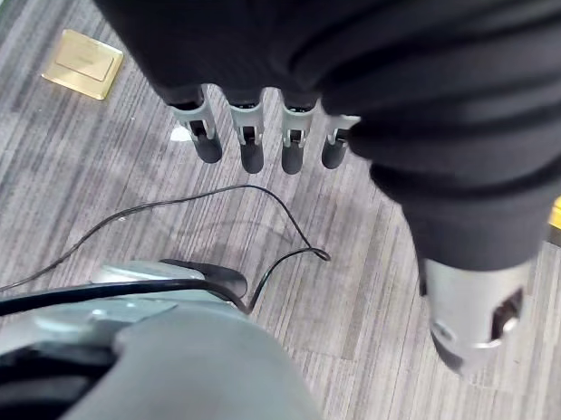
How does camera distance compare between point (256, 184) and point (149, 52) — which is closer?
point (149, 52)

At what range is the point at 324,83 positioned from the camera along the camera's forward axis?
6.4 cm

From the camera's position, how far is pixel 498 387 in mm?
707

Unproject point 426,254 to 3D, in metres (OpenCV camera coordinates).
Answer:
(0.035, 0.011, 0.067)

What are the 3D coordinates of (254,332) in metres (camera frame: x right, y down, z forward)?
(-0.028, 0.129, 0.290)

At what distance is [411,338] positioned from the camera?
0.672m

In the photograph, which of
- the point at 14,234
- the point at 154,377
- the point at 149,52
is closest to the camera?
the point at 149,52

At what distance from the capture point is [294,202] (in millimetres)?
644

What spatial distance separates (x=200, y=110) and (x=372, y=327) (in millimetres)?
663

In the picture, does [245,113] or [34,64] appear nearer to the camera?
[245,113]

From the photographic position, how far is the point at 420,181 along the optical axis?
0.189ft

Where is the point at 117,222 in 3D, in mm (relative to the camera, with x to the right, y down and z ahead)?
(-336, 26, 587)

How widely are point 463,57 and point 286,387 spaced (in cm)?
25.6

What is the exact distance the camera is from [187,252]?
1.945 feet

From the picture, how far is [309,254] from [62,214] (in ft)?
1.681

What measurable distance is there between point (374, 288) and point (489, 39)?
68.6cm

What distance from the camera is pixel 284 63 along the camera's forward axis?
69mm

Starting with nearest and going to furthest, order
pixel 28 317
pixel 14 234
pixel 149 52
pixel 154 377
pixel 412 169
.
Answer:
pixel 412 169
pixel 149 52
pixel 154 377
pixel 28 317
pixel 14 234

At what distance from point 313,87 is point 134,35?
4.7 centimetres

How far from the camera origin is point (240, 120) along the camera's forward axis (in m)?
0.154

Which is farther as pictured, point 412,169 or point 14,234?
point 14,234

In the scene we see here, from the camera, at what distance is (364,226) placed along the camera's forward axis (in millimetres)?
670

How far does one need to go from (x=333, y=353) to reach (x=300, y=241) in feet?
0.884
